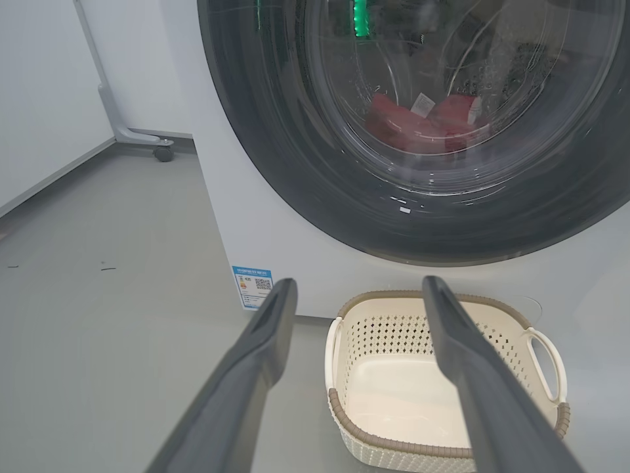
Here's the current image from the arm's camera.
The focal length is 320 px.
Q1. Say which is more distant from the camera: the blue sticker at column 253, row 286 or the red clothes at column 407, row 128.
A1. the blue sticker

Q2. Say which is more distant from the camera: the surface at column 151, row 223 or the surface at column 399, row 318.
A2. the surface at column 151, row 223

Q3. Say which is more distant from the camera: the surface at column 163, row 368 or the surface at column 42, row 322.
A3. the surface at column 42, row 322

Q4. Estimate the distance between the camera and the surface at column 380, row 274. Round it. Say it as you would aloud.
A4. nineteen inches

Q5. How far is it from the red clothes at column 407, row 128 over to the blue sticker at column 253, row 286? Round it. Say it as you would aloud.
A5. fourteen inches

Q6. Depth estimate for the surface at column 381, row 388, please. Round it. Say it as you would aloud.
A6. nineteen inches

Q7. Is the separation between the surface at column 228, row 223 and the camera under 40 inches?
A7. yes

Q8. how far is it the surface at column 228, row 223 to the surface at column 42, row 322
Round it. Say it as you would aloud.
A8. eighteen inches

